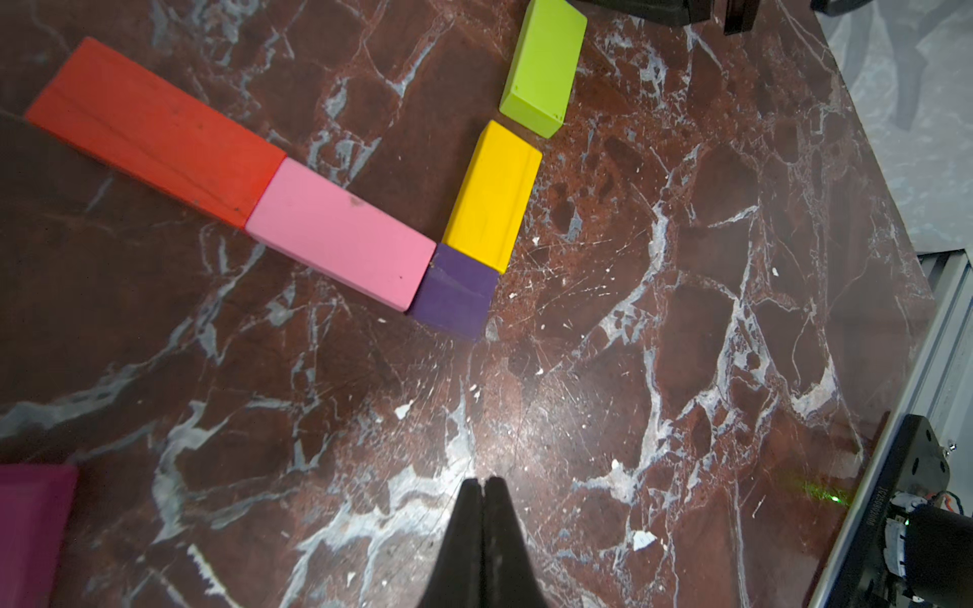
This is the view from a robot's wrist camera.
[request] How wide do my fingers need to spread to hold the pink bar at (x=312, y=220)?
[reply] It measures about 0.029 metres.
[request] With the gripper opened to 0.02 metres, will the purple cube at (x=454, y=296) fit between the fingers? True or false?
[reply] false
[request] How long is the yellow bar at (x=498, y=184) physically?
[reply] Maybe 0.059 metres.
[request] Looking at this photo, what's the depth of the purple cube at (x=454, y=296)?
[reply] Roughly 0.140 metres.
